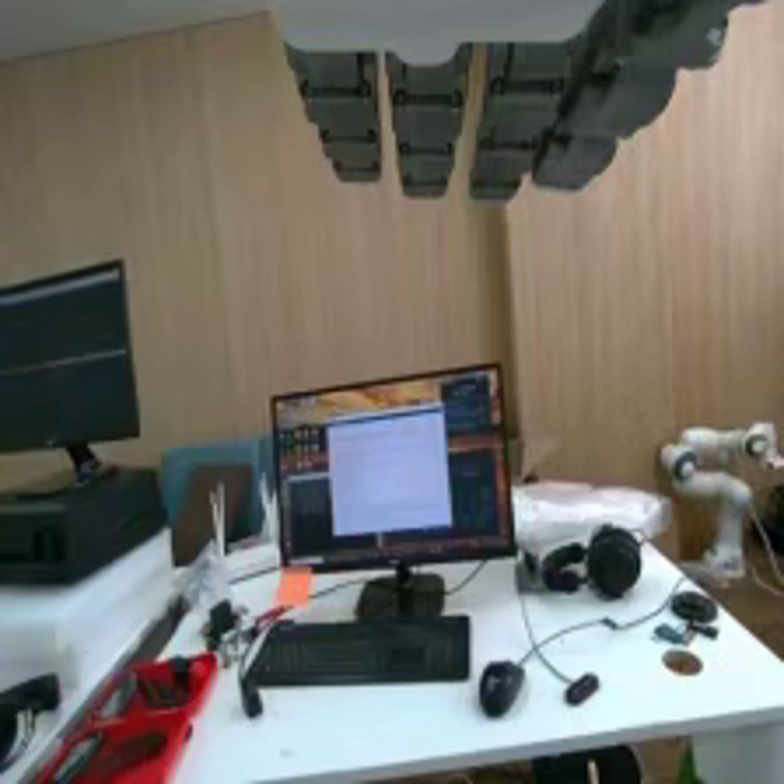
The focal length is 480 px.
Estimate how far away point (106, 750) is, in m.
0.79
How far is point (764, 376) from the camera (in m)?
2.57
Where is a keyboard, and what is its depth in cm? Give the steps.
Location: (358, 649)
Edges: (256, 655), (470, 650)
Apparent size = sqrt((470 - 256)^2 + (655 - 650)^2) = 214 px
True size ≈ 43.6 cm
Depth = focal length * true size / apparent size = 480 * 43.6 / 214 = 97.8 cm
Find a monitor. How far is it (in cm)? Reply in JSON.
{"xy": [393, 470], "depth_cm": 108.5}
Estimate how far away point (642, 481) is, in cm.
255.6
